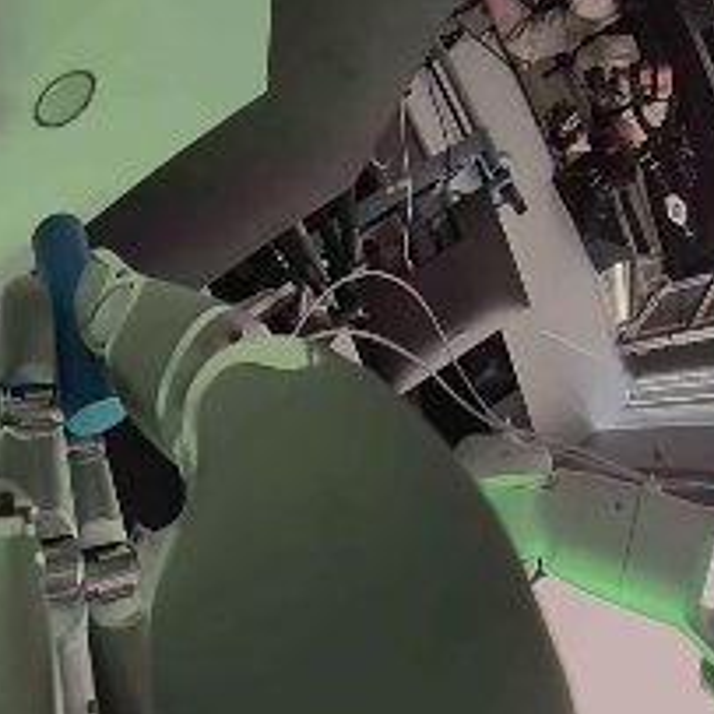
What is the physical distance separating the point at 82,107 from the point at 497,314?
4.960 feet

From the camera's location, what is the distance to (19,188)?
14.2 centimetres

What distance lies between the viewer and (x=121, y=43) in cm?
12.7

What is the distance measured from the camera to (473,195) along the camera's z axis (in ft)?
4.984

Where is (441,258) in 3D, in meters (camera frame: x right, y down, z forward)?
(0.272, -0.249, 1.544)

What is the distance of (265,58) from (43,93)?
0.118m

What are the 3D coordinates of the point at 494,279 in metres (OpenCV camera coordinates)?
(0.439, -0.200, 1.541)

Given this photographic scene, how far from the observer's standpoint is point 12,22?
8.6 centimetres

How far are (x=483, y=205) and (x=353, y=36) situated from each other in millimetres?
1349

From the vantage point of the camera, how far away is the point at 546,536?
45.5 cm

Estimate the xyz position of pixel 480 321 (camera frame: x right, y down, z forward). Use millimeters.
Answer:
(388, -93, 1526)

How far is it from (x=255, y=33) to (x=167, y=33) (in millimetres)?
52

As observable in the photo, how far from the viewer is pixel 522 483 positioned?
0.481 m

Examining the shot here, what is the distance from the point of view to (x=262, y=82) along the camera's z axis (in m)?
0.231

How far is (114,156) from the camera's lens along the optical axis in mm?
181

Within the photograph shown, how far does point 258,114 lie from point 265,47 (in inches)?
2.63

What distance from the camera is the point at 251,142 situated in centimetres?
30.0
